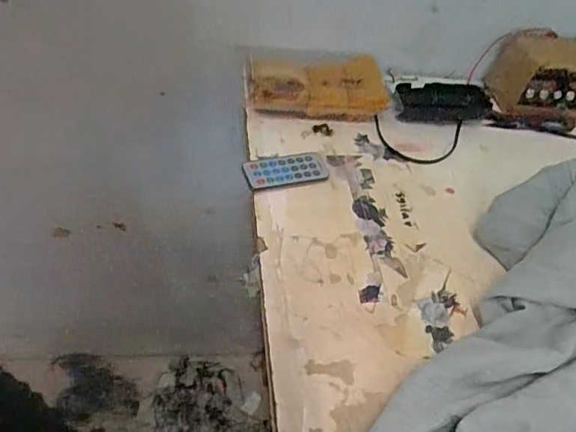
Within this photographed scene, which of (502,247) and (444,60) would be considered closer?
(502,247)

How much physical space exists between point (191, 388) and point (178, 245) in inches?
15.19

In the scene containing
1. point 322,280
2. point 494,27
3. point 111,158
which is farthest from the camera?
point 111,158

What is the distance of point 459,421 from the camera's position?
33.5 cm

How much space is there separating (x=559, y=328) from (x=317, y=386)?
194mm

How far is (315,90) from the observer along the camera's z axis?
55.0 cm

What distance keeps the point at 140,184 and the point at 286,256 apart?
16.40 inches

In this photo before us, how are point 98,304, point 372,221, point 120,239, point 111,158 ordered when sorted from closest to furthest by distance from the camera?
point 372,221 < point 111,158 < point 120,239 < point 98,304

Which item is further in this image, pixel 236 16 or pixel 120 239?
pixel 120 239

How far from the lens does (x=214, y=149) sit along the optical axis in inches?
29.32

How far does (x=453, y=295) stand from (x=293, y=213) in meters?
0.16

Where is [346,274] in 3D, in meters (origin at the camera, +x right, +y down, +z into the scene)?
(0.050, 0.050, 0.436)

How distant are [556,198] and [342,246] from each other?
0.599 ft

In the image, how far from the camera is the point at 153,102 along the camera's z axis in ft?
2.17

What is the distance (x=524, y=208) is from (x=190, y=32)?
0.38 m

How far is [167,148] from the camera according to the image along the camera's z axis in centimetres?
73.6

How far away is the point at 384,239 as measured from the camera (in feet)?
1.53

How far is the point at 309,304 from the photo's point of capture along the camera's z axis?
1.351 ft

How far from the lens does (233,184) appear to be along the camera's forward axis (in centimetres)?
79.4

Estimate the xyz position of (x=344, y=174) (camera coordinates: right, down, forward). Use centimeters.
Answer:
(5.7, -4.2, 51.3)

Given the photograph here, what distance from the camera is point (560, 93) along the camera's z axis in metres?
0.61

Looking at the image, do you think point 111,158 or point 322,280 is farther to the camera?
point 111,158

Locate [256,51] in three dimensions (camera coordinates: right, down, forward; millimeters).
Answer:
(-37, -194, 598)
